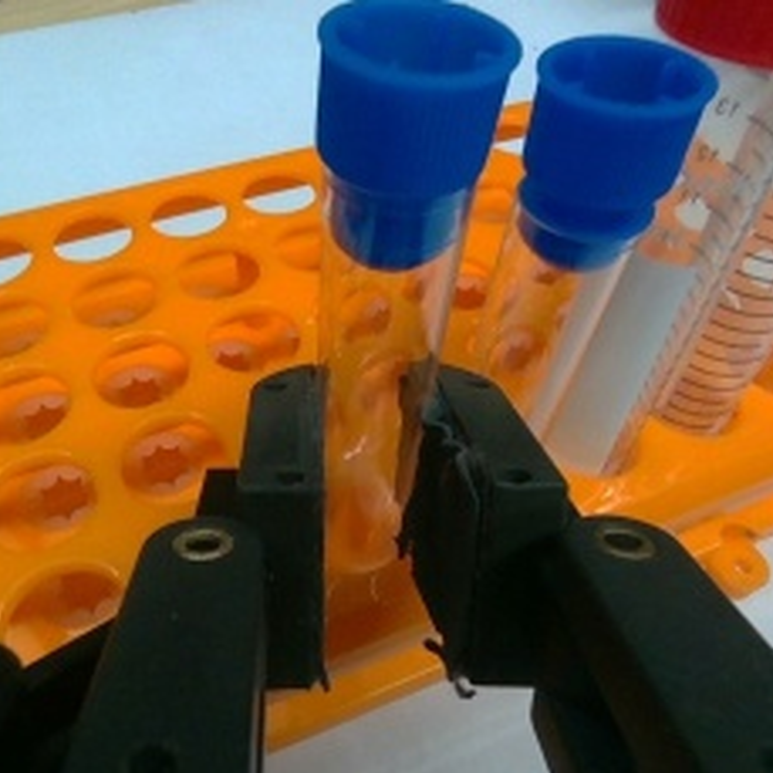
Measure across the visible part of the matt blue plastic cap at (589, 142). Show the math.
Real size ≈ 1.4 cm
Edges: (532, 117), (673, 181)
Size in the image = sqrt((673 - 532)^2 + (181 - 117)^2) = 155 px
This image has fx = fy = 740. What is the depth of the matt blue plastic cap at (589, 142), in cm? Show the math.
Depth = focal length * real size / size in the image = 740 * 1.4 / 155 = 6.7 cm
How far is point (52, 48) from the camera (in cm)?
33.4
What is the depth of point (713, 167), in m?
0.082
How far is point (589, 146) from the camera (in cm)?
6.6
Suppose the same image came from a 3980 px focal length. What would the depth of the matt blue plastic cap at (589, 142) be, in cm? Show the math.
Depth = focal length * real size / size in the image = 3980 * 1.4 / 155 = 35.9 cm
